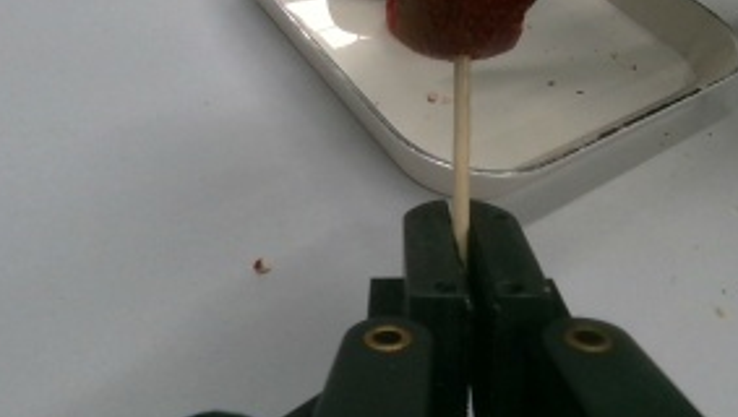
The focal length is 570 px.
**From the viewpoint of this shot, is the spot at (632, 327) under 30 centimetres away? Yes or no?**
Yes

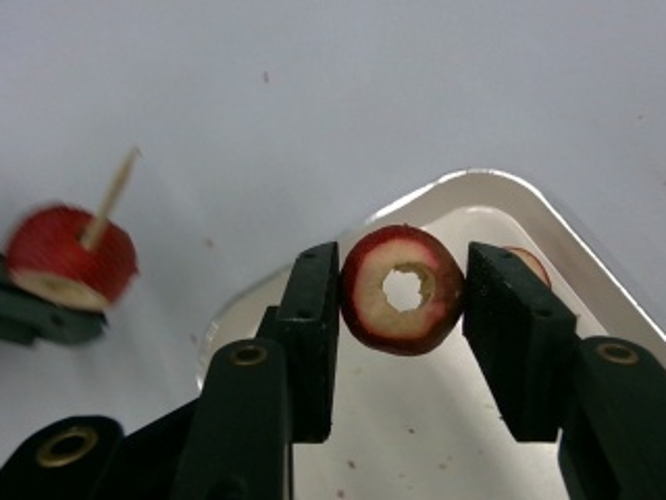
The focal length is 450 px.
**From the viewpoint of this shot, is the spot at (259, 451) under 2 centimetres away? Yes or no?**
No

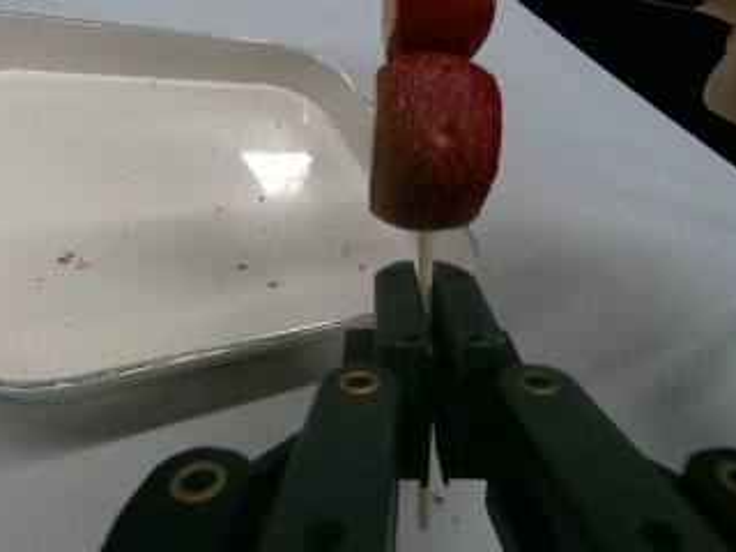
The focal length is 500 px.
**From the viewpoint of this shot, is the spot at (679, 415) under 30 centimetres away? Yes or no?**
Yes

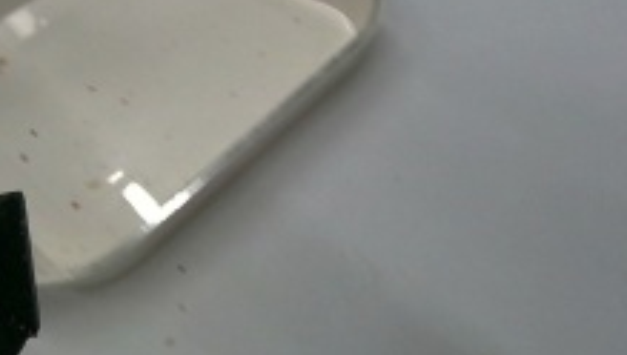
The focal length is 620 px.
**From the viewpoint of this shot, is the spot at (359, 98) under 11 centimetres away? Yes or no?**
No

